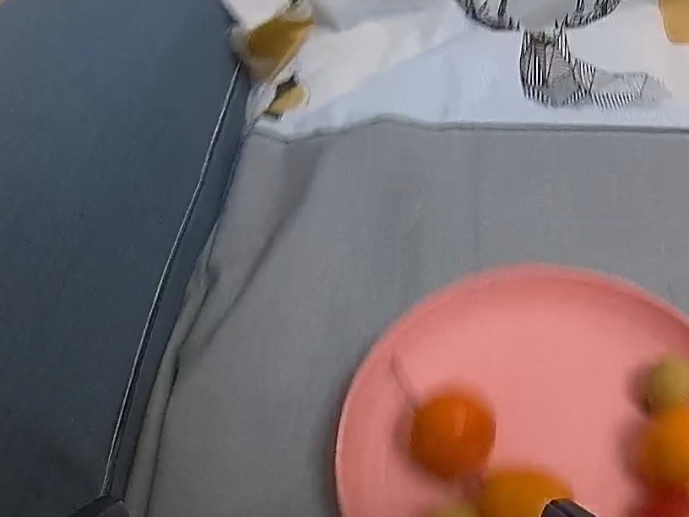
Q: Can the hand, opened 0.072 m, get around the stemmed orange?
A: yes
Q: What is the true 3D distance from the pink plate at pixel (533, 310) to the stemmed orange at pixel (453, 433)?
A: roughly 0.090 m
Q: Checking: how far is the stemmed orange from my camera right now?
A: roughly 0.270 m
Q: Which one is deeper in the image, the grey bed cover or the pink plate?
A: the grey bed cover
